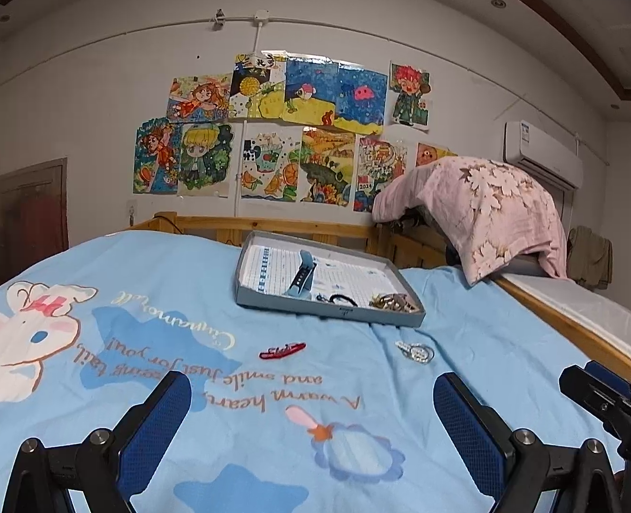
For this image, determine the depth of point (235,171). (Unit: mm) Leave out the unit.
1276
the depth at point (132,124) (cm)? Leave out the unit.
112.6
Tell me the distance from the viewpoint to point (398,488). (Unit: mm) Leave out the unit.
156
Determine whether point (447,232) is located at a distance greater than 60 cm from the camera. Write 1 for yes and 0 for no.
1
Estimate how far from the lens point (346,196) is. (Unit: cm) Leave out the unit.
138.4
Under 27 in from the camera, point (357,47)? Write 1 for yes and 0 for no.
0
